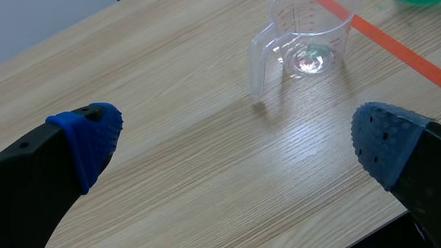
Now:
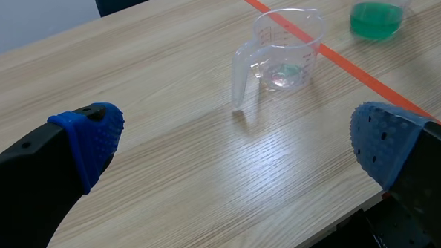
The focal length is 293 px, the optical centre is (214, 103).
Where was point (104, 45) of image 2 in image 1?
[121, 33]
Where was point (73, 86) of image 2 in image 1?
[92, 81]
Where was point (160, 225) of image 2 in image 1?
[178, 233]
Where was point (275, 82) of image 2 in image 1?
[300, 67]
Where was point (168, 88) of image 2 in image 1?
[185, 80]
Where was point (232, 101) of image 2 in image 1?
[251, 93]
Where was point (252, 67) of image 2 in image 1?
[274, 51]
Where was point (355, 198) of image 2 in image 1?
[390, 209]
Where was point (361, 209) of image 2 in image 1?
[398, 220]
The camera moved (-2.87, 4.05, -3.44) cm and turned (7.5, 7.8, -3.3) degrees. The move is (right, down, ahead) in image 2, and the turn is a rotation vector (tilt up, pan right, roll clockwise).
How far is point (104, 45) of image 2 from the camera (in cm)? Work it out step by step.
In image 1: (121, 33)
Lens distortion: small
With the camera's turn undone = (121, 33) rotated by (-7.5, -7.8, 3.3) degrees = (81, 63)
Parallax in x = 81 − 104 = -23 px
Pixels from centre = 81 − 214 = -133 px
Depth = (focal length × move right − pixels from centre × move ahead) / parallax = (293 × (-2.87) − (-133) × (-3.44)) / (-23) = (-840.91 − 457.52) / (-23) = -1298.43 / (-23) = 56.5 cm
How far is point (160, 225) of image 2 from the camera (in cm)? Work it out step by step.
In image 1: (178, 233)
Lens distortion: small
With the camera's turn undone = (178, 233) rotated by (-7.5, -7.8, 3.3) degrees = (123, 283)
Parallax in y = 283 − 225 = 58 px
Pixels from centre = 283 − 103 = 180 px
Depth = (focal length × move down − pixels from centre × move ahead) / parallax = (293 × 4.05 − 180 × (-3.44)) / 58 = (1186.65 − (-619.2)) / 58 = 1805.85 / 58 = 31.1 cm
